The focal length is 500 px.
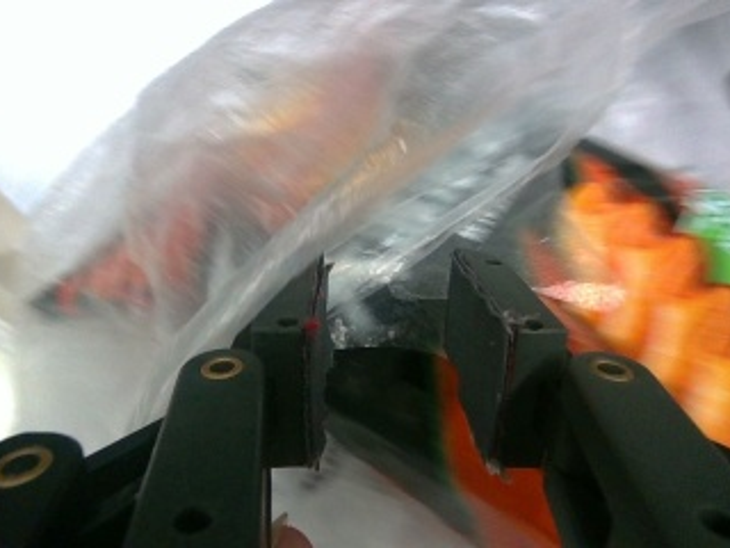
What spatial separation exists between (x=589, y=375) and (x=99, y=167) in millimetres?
245

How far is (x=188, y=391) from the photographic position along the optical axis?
6.5 cm

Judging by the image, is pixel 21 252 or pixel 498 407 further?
pixel 21 252

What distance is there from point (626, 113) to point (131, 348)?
0.847ft

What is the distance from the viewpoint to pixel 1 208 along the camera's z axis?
0.138 metres

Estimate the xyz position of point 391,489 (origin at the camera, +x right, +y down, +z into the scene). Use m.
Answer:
(0.009, 0.074, 0.170)

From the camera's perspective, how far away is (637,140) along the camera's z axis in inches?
9.75

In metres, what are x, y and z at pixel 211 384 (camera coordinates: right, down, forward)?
(-0.021, 0.015, 0.066)

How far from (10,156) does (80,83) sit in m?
0.057

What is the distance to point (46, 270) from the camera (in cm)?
20.5

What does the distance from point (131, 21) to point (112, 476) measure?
1.016 feet

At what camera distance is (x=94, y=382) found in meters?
0.184

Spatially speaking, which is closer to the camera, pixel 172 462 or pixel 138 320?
pixel 172 462

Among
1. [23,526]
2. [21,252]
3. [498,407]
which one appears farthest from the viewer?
[21,252]

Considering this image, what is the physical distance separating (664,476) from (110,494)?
6.4cm

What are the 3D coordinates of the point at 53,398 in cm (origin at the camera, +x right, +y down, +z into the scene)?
(-11.9, 4.7, 18.2)

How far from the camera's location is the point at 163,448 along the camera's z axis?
0.180ft

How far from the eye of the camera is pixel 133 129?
0.248 m

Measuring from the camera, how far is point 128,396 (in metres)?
0.183

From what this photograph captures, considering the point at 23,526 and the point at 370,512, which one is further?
the point at 370,512

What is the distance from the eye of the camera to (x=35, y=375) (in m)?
0.186

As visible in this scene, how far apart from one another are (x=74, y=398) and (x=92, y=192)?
102 mm

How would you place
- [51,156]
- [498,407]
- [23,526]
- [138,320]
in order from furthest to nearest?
[51,156]
[138,320]
[498,407]
[23,526]
